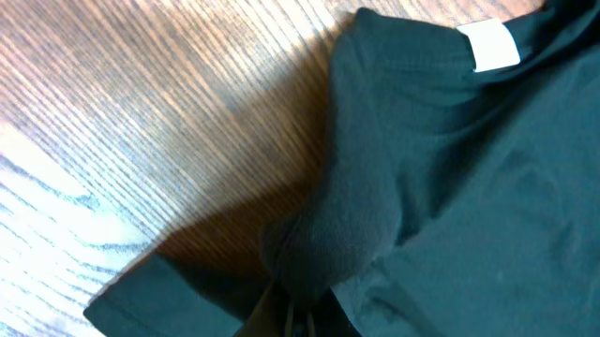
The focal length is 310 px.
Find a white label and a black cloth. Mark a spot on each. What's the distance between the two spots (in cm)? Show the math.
White label: pixel (490, 37), depth ≈ 19.3 cm
Black cloth: pixel (442, 229), depth ≈ 21.2 cm
Gap across the image ≈ 12.8 cm
Depth gap = 21.2 − 19.3 = 1.9 cm
Distance = √(gap across the image² + depth gap²) = √(12.8² + 1.9²) = 12.9 cm
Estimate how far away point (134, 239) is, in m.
0.168
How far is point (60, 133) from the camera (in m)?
0.150
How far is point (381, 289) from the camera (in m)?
0.210
